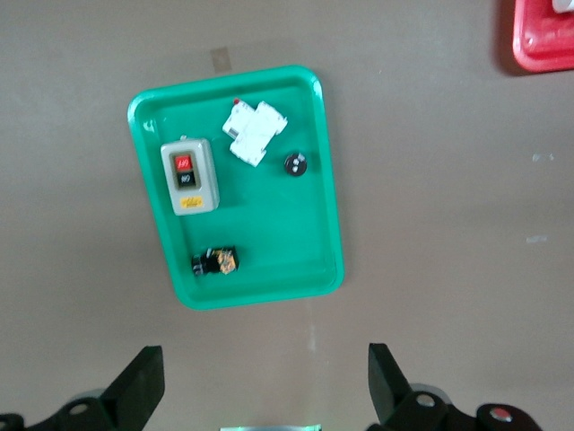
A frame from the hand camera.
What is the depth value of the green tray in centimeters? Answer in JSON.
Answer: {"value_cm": 53.2}
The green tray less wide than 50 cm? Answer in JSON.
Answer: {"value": true}
